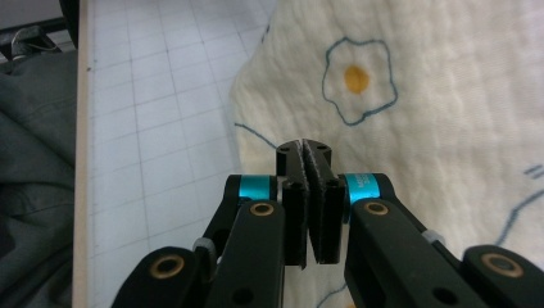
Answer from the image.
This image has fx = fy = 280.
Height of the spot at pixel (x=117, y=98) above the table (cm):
0.0
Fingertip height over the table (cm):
1.9
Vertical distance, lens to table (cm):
12.0
